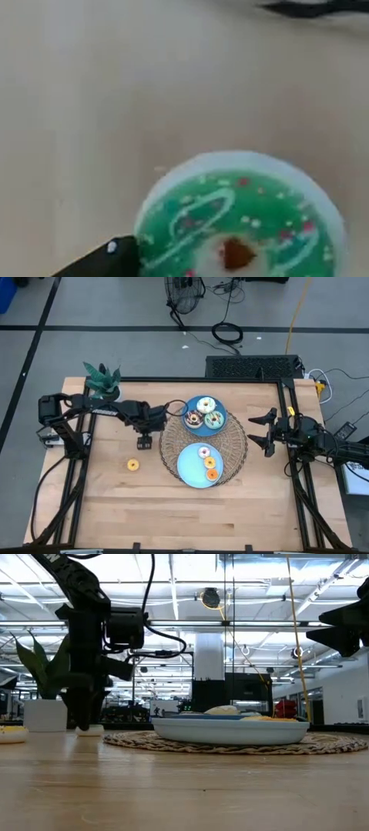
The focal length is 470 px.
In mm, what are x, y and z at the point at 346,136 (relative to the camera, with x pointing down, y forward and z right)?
(0, 108, 38)

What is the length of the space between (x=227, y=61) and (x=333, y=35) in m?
0.03

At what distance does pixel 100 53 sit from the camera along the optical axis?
0.12 metres

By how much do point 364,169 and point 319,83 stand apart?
2.3 centimetres

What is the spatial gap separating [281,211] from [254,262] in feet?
0.04

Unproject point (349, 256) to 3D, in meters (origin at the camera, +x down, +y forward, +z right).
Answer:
(0.030, 0.114, 0.042)

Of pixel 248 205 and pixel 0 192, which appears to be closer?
pixel 248 205

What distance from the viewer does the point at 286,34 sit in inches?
4.14

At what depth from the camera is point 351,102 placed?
106 millimetres

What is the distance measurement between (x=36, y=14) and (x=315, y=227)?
0.08 meters

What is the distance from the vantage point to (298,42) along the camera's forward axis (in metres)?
0.10

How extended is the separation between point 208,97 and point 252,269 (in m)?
0.04

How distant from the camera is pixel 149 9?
0.11m

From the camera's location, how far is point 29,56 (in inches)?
4.66

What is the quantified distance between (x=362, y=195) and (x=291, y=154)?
0.78 inches

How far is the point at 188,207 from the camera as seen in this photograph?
10.3 centimetres

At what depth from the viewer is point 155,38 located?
0.11 metres

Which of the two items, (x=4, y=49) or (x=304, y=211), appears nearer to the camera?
(x=304, y=211)

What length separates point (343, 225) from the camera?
0.11 m

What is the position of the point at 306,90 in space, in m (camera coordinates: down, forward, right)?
(-0.011, 0.107, 0.028)

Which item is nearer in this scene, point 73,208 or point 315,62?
point 315,62
